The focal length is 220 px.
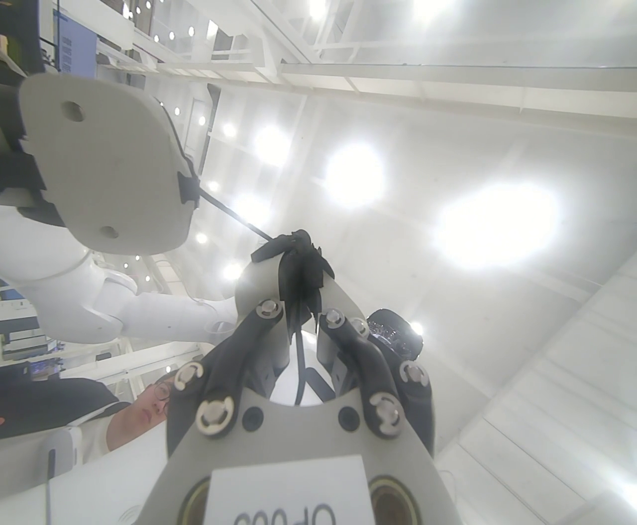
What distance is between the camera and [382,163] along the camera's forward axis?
427.9cm

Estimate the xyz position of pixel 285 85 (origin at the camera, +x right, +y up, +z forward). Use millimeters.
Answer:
(-453, 3801, 4806)

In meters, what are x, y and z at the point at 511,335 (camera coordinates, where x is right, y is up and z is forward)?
(3.529, -1.283, 3.823)

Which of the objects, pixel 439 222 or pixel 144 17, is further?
pixel 144 17

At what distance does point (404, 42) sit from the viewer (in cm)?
368.6

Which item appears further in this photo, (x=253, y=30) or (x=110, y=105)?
(x=253, y=30)

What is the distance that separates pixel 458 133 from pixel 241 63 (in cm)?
436.0

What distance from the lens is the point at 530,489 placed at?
3.558 meters

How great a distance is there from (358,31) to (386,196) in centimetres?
296.9

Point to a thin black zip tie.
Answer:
[299,349]

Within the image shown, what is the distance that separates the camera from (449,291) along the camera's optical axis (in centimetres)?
410.0

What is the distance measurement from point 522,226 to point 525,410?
3019mm

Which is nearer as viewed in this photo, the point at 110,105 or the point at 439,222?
the point at 110,105

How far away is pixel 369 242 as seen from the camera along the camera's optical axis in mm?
4516

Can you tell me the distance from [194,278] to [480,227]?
618.1cm

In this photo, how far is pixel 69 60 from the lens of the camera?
3.665 m

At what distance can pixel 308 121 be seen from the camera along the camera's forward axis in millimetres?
4719

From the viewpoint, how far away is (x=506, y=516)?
357.9cm
